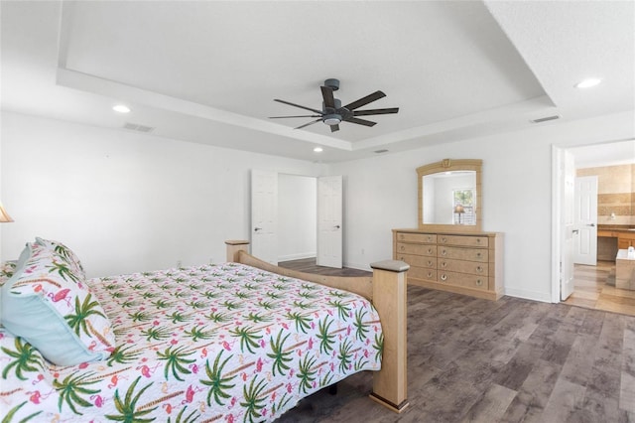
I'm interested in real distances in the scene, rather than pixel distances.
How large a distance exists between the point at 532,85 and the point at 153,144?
5.03 m

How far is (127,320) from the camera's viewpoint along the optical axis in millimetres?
1633

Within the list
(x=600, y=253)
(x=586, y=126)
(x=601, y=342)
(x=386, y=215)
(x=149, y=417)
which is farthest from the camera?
(x=600, y=253)

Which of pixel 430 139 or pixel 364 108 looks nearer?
pixel 364 108

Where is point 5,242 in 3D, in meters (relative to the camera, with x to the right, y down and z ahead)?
(-3.73, 0.37, 3.60)

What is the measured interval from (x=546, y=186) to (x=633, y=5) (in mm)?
2879

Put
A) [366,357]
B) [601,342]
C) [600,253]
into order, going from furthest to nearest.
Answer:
[600,253] → [601,342] → [366,357]

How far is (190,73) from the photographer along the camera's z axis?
2.91 metres

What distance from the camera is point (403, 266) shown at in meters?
1.87

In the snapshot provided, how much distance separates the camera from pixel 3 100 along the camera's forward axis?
10.7ft

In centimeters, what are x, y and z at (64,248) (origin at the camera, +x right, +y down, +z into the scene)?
(-189, 28, 225)

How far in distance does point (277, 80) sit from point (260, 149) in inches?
102

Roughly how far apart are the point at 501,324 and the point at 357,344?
7.79 feet

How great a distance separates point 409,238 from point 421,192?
883mm

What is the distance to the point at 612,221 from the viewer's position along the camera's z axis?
7.23m

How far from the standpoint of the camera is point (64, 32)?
2.26m

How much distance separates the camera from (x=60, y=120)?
3904 mm

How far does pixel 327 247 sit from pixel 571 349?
15.1 ft

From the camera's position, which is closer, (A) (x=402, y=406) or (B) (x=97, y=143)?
(A) (x=402, y=406)

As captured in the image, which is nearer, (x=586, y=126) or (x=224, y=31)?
(x=224, y=31)

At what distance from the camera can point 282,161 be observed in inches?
250

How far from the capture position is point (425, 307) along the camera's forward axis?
3885mm

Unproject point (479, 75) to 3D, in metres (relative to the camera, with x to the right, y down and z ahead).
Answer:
(1.61, -1.34, 2.98)
